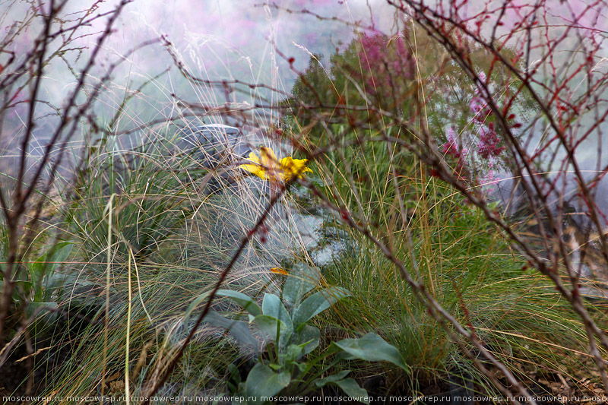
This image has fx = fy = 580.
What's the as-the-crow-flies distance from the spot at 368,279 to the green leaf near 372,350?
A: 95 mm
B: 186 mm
B
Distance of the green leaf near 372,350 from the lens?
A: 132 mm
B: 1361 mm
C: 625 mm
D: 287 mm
C
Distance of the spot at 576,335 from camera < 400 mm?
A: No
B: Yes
A
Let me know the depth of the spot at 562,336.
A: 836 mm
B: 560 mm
A
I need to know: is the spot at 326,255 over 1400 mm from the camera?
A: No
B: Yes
A
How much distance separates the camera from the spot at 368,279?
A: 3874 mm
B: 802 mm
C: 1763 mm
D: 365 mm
B
